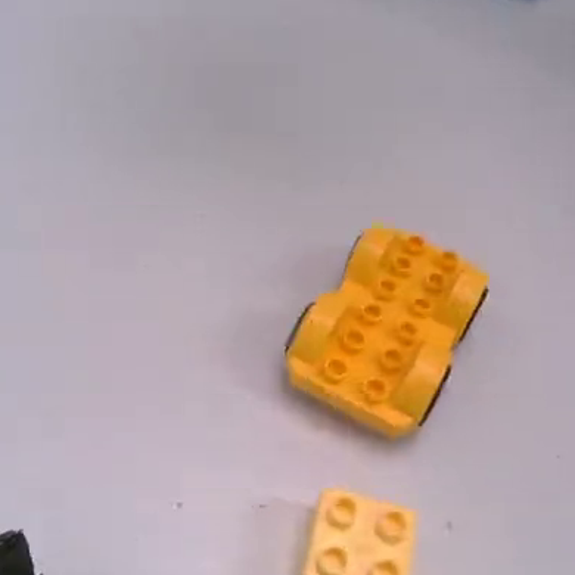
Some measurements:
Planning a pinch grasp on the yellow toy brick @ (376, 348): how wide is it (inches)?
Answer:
2
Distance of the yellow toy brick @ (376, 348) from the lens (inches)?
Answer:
9
